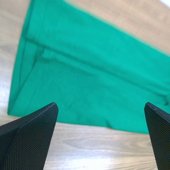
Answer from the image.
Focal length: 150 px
Prompt: How far do I shift left or right to line up with the green t-shirt located at (96, 81)? Give it in centimetres. Return JSON. Count right as positive.
Response: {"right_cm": -1.6}

Prompt: Would the green t-shirt located at (96, 81) remain out ahead of the end effector after it moves 6cm forward? Return JSON.
Response: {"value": true}

